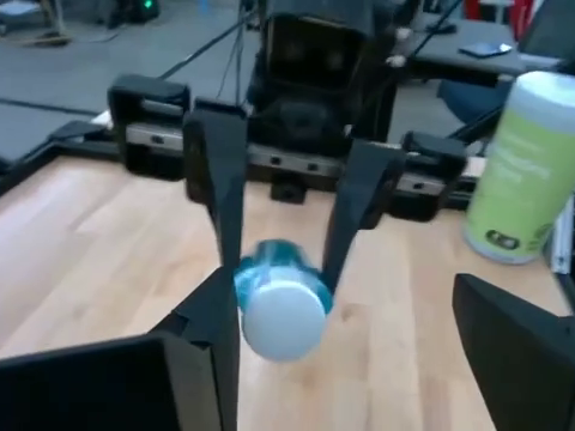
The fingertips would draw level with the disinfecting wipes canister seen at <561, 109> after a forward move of 31 centimeters.
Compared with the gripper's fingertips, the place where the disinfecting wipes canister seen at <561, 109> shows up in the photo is higher.
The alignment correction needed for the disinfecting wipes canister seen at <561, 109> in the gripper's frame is 21 centimeters right and 3 centimeters up.
